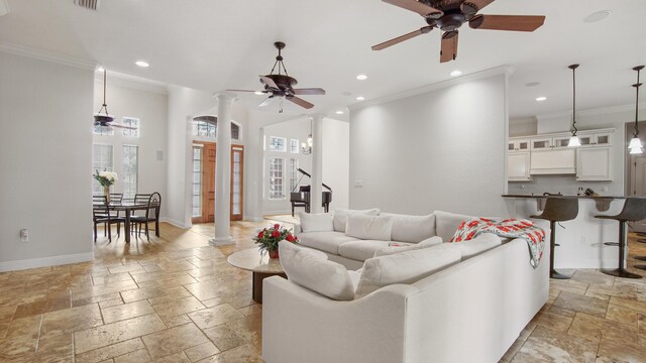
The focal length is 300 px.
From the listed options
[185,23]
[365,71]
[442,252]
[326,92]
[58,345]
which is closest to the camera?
[442,252]

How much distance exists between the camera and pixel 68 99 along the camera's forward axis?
444 cm

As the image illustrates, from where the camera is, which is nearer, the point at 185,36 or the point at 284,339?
the point at 284,339

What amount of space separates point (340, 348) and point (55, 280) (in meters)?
4.05

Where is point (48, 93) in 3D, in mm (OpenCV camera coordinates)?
(-3908, -1260, 4305)

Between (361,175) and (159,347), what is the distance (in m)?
4.72

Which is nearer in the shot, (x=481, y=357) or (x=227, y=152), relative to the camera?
(x=481, y=357)

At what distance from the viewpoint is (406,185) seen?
218 inches

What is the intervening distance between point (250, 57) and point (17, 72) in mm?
3196

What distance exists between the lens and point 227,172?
235 inches

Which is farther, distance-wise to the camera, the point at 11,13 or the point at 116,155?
the point at 116,155

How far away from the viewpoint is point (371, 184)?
6.10 meters

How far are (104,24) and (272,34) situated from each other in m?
1.80

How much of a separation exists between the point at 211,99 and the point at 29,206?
373cm

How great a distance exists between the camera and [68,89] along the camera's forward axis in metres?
4.43

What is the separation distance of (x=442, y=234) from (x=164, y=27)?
13.3 ft

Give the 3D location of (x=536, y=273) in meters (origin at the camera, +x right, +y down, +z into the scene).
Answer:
(1.95, 0.85, 2.76)

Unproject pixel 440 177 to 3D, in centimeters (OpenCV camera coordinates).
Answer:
(197, -6, 505)

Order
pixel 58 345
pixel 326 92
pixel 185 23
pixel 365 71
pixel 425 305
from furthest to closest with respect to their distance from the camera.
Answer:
pixel 326 92, pixel 365 71, pixel 185 23, pixel 58 345, pixel 425 305

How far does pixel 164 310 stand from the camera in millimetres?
2895

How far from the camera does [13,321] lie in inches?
104

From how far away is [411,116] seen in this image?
5477mm

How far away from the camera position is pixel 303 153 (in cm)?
1124
